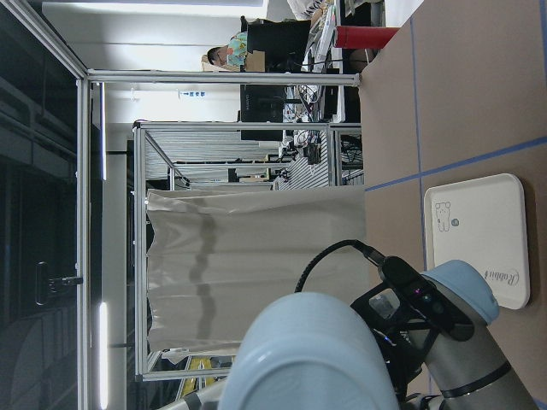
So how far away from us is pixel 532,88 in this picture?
It's roughly 598 millimetres from the lens.
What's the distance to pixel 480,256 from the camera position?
726 millimetres from the camera.
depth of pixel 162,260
Maybe 1840 millimetres.
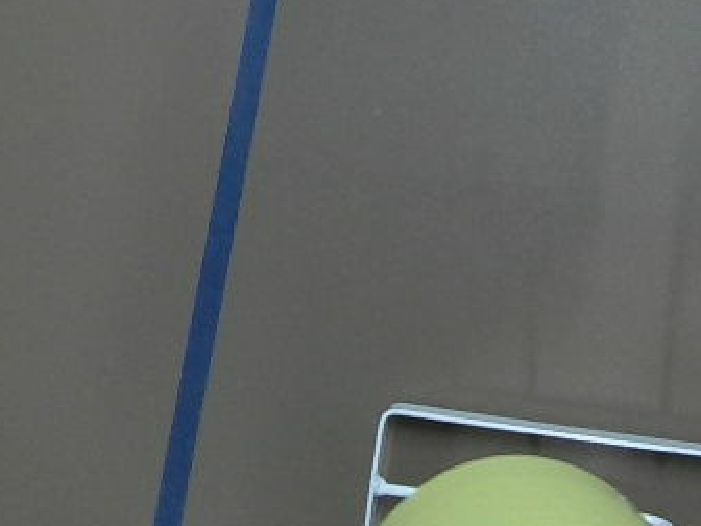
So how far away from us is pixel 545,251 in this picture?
It's roughly 339 millimetres from the lens.
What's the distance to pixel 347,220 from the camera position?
351 millimetres from the camera.
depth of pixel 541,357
Maybe 338 millimetres.
